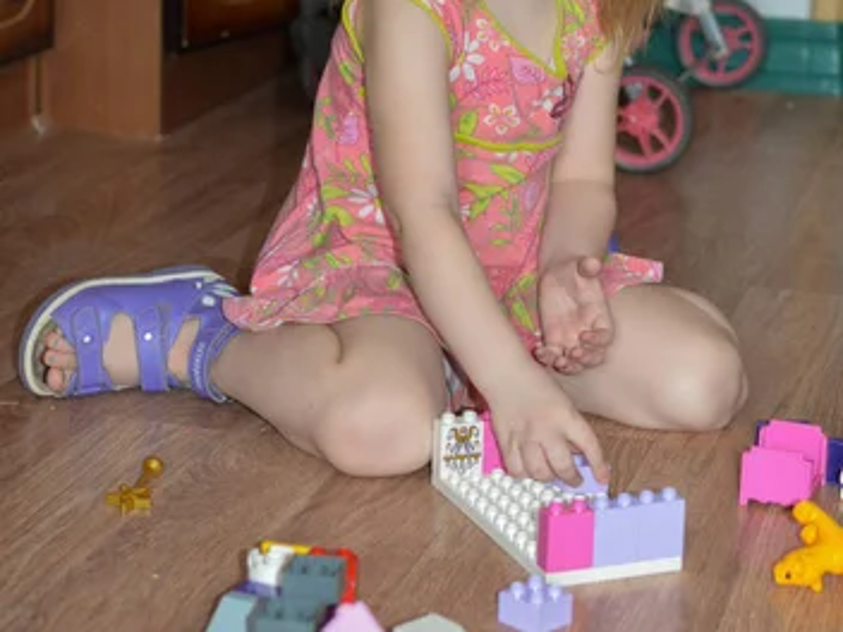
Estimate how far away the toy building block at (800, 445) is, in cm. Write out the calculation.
Endpoints: (757, 430), (826, 479)
Physical span ≈ 5.8 cm
Span in the image = √((826 - 757)² + (479 - 430)²) = 85 px
Focal length ≈ 2950 px
Depth = focal length × physical span / span in the image = 2950 × 5.8 / 85 = 201.3 cm
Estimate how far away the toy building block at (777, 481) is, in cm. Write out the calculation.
Endpoints: (739, 477), (814, 477)
Physical span ≈ 5.1 cm
Span in the image = 814 - 739 = 75 px
Depth = focal length × physical span / span in the image = 2950 × 5.1 / 75 = 200.6 cm
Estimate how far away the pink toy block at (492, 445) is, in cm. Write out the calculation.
Endpoints: (483, 412), (497, 471)
Physical span ≈ 4.1 cm
Span in the image = √((497 - 483)² + (471 - 412)²) = 61 px
Depth = focal length × physical span / span in the image = 2950 × 4.1 / 61 = 198.3 cm
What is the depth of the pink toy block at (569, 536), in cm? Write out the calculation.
Endpoints: (565, 501), (565, 572)
Physical span ≈ 4.5 cm
Span in the image = 572 - 501 = 71 px
Depth = focal length × physical span / span in the image = 2950 × 4.5 / 71 = 187.0 cm
